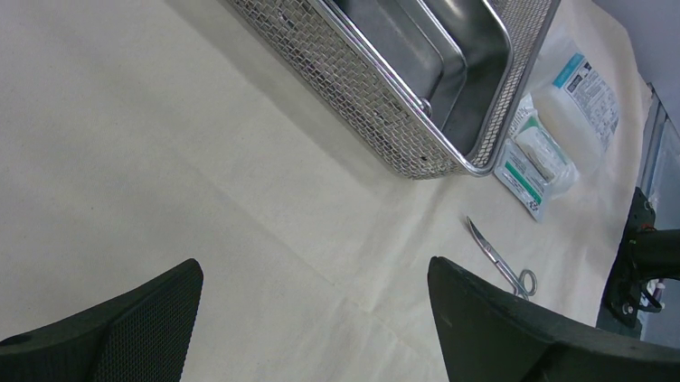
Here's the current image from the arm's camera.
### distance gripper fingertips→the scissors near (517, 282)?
about 13.0 in

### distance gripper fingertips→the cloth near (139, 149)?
about 5.4 in

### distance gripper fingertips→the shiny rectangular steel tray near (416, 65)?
about 10.5 in

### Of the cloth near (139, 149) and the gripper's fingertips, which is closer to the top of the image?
the cloth near (139, 149)

